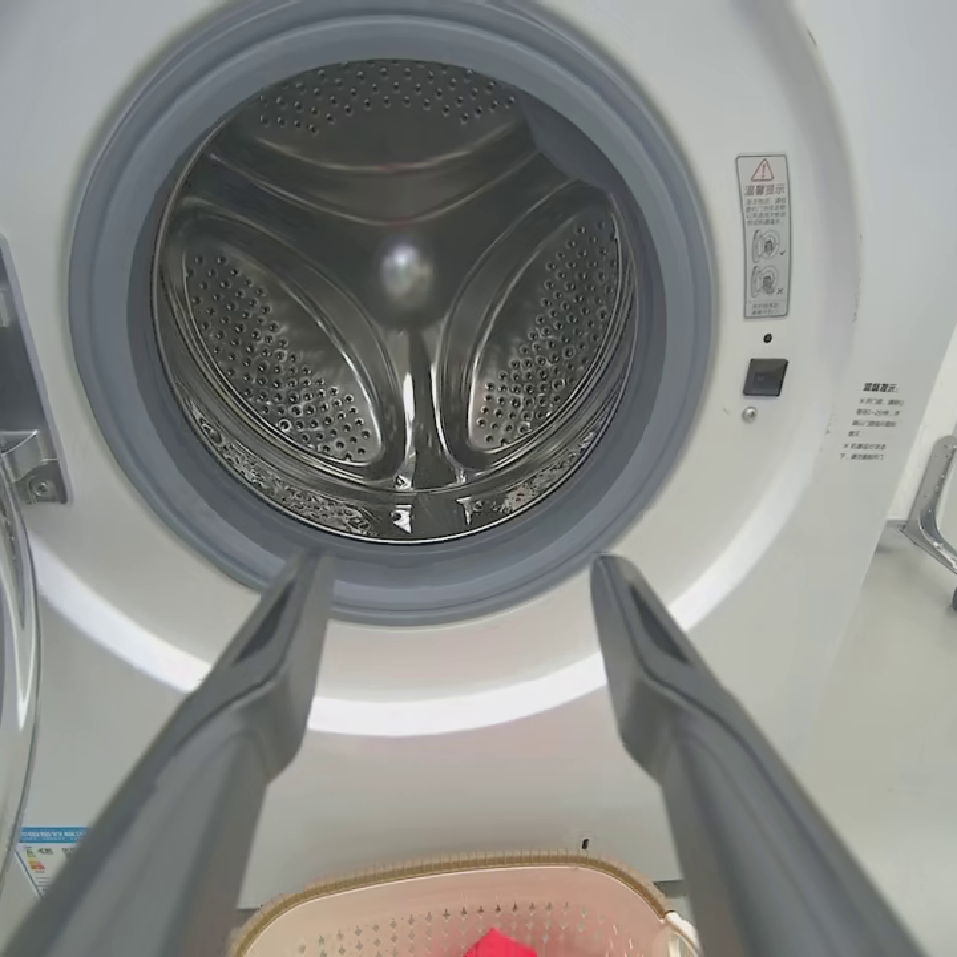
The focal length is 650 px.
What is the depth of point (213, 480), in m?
0.37
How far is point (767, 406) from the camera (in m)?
0.35
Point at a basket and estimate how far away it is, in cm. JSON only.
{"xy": [570, 905], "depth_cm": 42.2}
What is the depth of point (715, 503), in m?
0.38
